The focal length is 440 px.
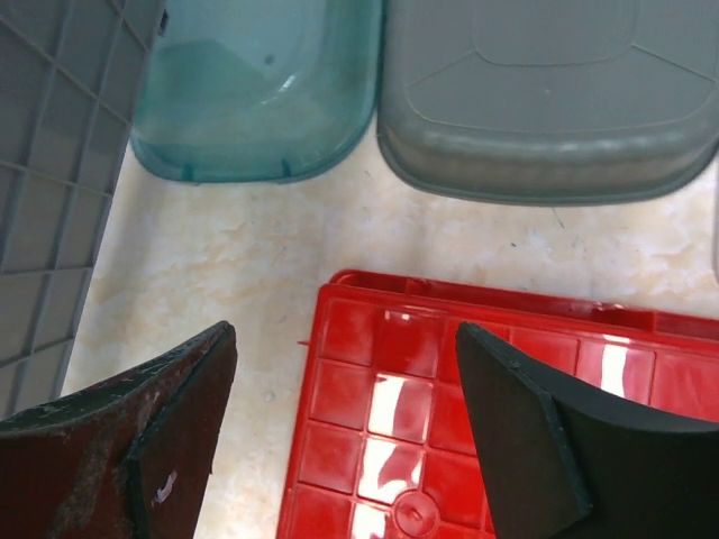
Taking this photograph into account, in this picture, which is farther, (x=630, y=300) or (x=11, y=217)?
(x=630, y=300)

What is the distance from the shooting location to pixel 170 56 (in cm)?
43.5

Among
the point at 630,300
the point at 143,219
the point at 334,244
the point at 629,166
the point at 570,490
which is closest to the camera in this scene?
the point at 570,490

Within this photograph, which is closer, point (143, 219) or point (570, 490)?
point (570, 490)

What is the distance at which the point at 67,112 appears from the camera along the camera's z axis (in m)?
0.252

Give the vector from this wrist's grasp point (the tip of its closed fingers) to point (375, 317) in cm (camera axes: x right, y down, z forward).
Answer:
(1.4, 0.8, 12.9)

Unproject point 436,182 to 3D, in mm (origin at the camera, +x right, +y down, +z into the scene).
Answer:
(62, -73, 356)

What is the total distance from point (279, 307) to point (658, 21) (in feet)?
1.098

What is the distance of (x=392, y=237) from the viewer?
362mm

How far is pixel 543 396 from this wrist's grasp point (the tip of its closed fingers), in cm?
7.6

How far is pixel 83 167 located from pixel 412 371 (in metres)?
0.243

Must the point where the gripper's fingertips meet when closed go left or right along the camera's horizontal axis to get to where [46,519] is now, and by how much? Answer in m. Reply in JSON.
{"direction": "left", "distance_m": 0.039}

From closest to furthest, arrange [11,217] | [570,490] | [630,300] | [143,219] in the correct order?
[570,490] → [11,217] → [630,300] → [143,219]

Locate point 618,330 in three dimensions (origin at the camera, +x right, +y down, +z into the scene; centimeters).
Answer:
(14.5, 3.2, 24.4)

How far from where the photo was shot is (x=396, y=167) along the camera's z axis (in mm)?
366

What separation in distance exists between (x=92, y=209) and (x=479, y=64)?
28.0cm

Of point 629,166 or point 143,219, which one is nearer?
point 629,166

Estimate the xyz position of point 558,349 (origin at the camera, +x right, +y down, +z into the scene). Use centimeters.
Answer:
(11.4, 4.4, 25.0)

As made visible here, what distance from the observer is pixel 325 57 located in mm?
394

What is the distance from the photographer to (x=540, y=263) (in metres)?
0.332

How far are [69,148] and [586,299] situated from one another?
1.176ft

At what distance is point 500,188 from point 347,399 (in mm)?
193

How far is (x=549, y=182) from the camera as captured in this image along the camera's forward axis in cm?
31.2

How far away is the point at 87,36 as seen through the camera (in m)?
0.252

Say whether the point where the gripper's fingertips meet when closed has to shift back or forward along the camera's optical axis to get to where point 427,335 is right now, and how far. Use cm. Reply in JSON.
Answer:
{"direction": "forward", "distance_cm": 12.0}

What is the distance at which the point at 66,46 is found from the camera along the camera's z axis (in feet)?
0.786

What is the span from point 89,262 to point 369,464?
9.25 inches
